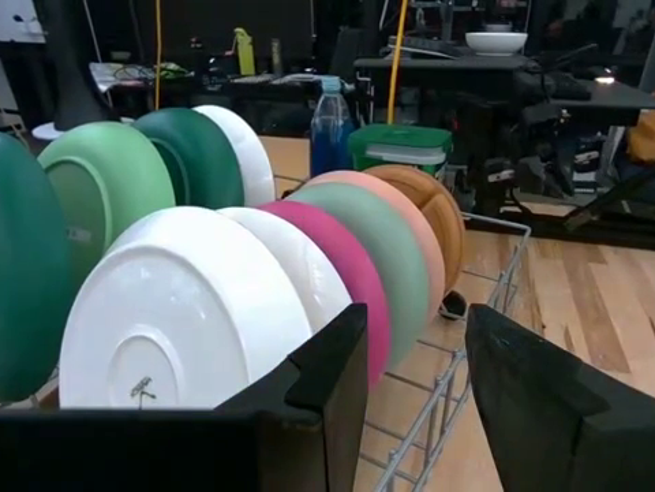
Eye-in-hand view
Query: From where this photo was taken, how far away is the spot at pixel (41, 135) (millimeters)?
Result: 2007
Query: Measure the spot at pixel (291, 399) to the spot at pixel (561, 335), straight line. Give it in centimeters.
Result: 59.6
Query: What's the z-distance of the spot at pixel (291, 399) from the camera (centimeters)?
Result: 6.2
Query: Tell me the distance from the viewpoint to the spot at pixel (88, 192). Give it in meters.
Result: 0.456
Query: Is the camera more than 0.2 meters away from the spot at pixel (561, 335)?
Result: yep
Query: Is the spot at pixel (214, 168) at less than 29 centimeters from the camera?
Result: nope
